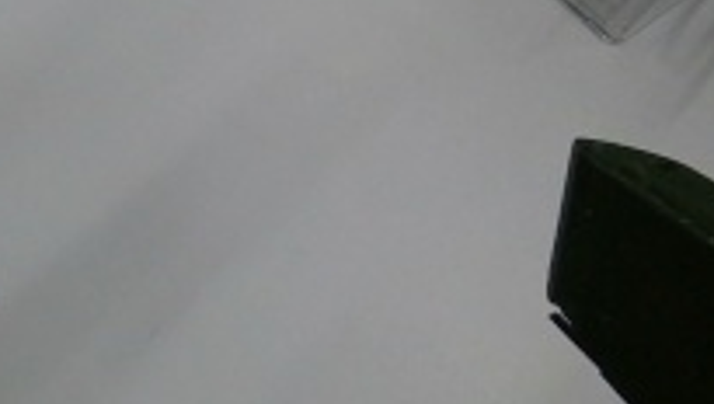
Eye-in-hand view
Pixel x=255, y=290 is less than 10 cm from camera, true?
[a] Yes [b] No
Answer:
[b] No
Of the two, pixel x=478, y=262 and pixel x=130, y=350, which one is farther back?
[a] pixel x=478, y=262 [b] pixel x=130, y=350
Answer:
[a] pixel x=478, y=262
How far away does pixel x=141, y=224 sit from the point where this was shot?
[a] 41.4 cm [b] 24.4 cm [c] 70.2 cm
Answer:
[b] 24.4 cm
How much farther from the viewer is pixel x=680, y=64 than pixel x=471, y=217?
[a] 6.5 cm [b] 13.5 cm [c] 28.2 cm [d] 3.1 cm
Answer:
[a] 6.5 cm
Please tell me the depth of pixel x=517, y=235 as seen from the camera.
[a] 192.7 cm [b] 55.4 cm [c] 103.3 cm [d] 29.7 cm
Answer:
[d] 29.7 cm
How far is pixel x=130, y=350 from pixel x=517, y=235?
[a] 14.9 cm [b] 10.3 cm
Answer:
[a] 14.9 cm
